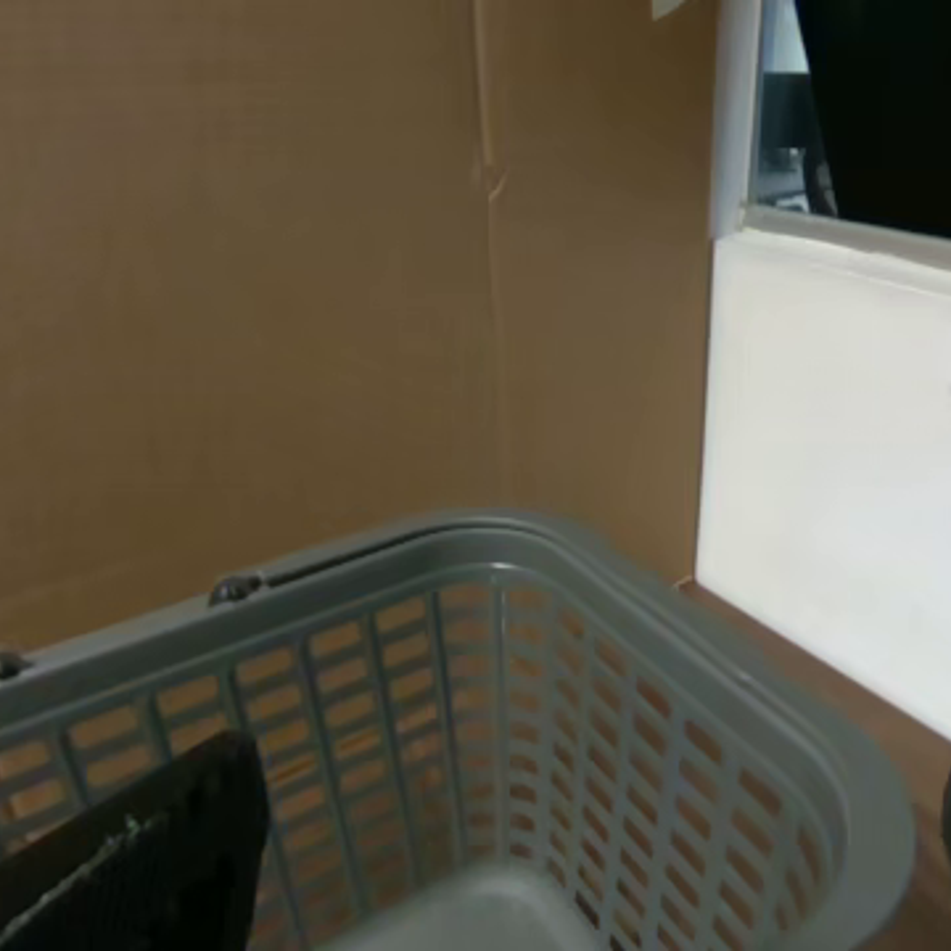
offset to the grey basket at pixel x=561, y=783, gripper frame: Left 22 mm, then down 308 mm, then forward 299 mm.
